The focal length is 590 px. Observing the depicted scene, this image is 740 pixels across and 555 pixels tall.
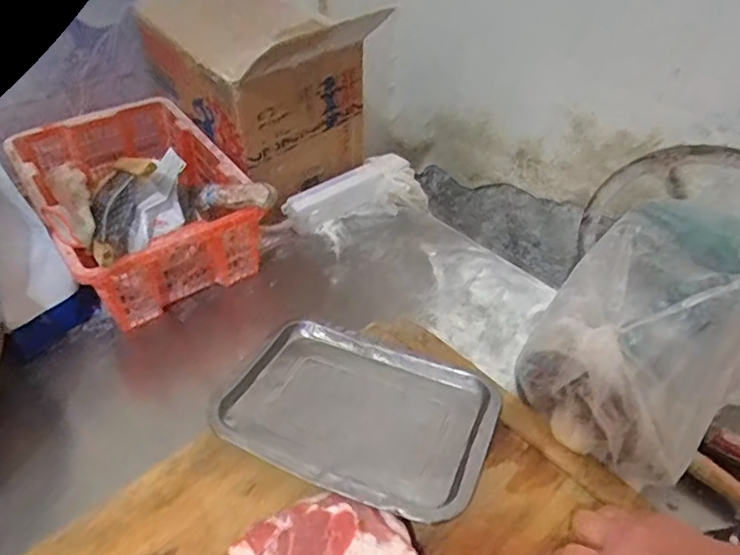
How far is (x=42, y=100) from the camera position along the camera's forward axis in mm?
975

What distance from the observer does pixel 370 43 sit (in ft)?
4.065

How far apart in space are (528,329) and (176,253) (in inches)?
18.22

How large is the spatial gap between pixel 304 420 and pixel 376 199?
47.1cm

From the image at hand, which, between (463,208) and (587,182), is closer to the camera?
(587,182)

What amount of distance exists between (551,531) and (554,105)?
2.383 ft

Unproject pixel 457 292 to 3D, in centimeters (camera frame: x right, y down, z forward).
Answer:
(12.5, 2.1, 84.0)

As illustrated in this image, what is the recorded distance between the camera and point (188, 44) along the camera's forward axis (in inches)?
33.24

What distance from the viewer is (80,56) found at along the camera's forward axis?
3.109 feet

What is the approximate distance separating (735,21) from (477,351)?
48.8cm

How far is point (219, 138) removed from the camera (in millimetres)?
869

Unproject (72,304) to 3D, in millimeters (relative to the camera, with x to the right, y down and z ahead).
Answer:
(-381, 35, 763)

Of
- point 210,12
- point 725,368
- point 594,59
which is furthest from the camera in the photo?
point 210,12

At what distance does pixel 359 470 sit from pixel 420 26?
2.836 ft

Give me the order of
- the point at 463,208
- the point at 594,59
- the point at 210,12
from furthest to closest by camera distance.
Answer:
the point at 463,208 > the point at 210,12 > the point at 594,59

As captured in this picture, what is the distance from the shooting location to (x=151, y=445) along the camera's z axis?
32.14 inches

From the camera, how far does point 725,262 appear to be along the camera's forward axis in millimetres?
576

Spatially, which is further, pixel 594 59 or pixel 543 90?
pixel 543 90

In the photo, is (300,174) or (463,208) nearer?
(300,174)

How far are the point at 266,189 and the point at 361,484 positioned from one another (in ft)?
1.256

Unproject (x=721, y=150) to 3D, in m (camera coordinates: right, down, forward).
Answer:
(0.380, -0.137, 0.626)

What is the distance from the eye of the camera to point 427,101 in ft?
4.180

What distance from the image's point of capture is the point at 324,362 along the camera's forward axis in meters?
0.647
